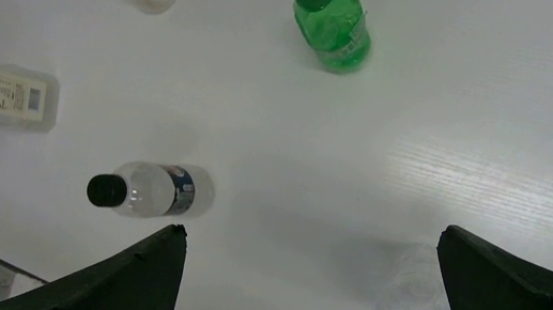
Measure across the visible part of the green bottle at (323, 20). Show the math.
Physical size ≈ 5.9 cm
Endpoints: (300, 30), (360, 5)
Apparent size = √((360 − 300)² + (30 − 5)²) = 65 px
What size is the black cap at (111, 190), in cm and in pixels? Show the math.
Physical size ≈ 3.2 cm
Endpoints: (88, 190), (126, 190)
Apparent size = 126 − 88 = 38 px
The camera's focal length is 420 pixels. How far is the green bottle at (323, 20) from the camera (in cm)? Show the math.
Distance = focal length × physical size / apparent size = 420 × 5.9 / 65 = 38.1 cm
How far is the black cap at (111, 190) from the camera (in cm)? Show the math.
Distance = focal length × physical size / apparent size = 420 × 3.2 / 38 = 35.4 cm
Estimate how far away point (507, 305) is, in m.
0.096
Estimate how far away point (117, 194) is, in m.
0.375
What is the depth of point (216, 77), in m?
0.516
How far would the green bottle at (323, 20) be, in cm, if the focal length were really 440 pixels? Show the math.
Distance = focal length × physical size / apparent size = 440 × 5.9 / 65 = 39.9 cm
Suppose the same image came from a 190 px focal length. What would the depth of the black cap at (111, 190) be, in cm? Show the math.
Distance = focal length × physical size / apparent size = 190 × 3.2 / 38 = 16.0 cm
